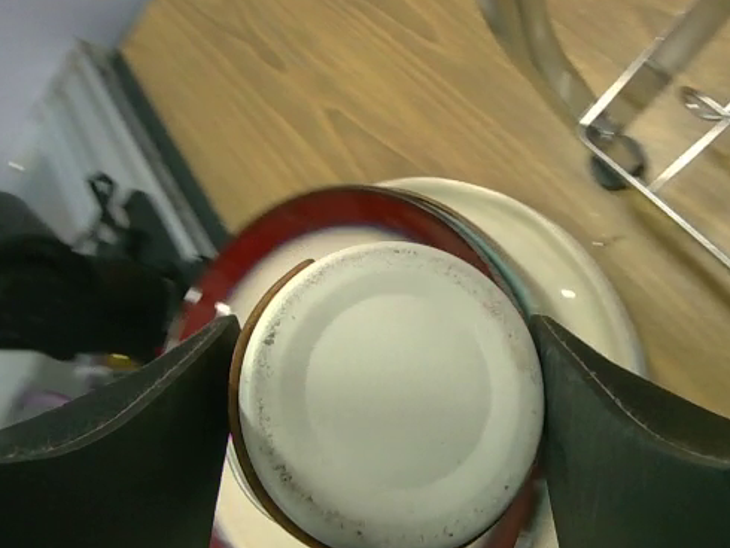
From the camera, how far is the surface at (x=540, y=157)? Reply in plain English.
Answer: About 27.0 centimetres from the camera.
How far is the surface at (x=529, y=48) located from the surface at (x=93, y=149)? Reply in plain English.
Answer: Roughly 46.5 centimetres in a straight line.
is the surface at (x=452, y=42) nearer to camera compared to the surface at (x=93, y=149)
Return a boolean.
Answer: True
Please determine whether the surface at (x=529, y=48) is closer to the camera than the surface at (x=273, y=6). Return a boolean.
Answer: True
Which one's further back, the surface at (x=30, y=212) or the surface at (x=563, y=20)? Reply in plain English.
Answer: The surface at (x=30, y=212) is deeper.
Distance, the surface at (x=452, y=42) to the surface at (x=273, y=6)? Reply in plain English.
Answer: Straight line: 15.5 centimetres.
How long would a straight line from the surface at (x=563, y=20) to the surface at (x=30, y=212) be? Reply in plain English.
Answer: Just about 29.9 centimetres.
